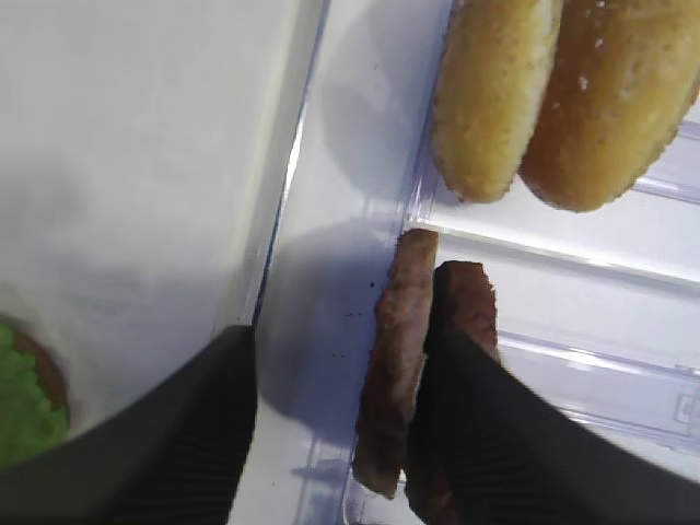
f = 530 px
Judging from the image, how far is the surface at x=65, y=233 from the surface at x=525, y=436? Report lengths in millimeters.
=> 229
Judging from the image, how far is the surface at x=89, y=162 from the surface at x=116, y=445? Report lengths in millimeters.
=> 202
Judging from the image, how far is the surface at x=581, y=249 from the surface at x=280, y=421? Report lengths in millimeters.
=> 160
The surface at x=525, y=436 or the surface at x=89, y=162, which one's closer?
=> surface at x=525, y=436
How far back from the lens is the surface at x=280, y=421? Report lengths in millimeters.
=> 249
